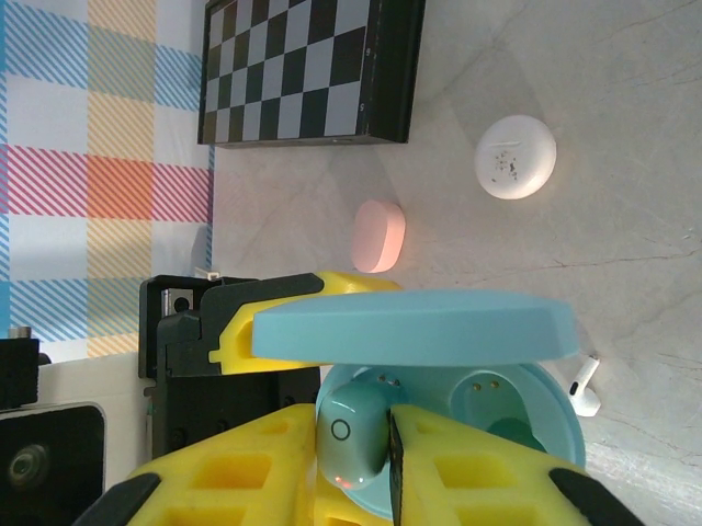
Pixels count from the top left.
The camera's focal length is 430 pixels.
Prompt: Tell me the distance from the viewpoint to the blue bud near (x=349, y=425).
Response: I'd estimate 8cm.

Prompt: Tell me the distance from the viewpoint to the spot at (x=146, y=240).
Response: I'd estimate 66cm.

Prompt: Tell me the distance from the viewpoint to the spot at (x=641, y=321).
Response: I'd estimate 22cm.

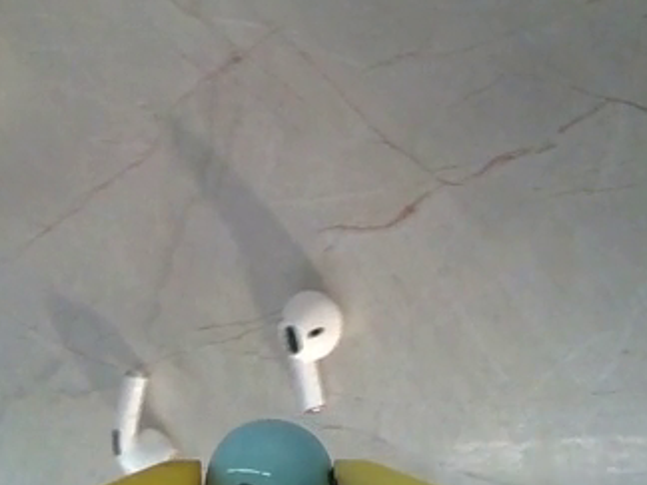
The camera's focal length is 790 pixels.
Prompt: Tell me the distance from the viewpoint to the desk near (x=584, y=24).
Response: I'd estimate 14cm.

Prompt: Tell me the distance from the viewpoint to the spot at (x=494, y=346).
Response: I'd estimate 17cm.

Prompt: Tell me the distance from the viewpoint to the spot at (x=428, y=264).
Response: I'd estimate 17cm.

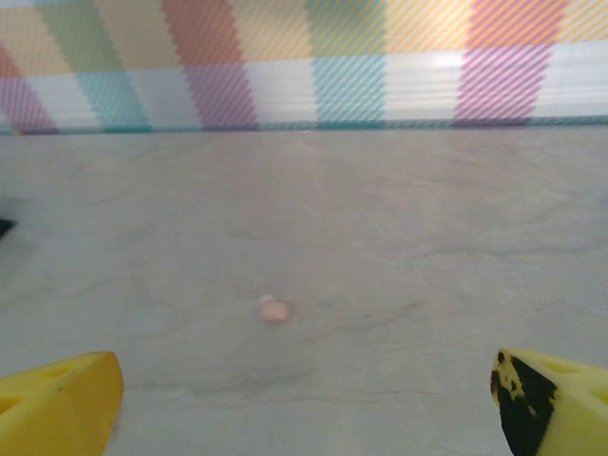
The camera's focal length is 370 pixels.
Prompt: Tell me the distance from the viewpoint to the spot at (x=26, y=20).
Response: I'd estimate 49cm.

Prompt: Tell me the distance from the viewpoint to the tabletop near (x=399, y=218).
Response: I'd estimate 36cm.

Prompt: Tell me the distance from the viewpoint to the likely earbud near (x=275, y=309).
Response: I'd estimate 29cm.

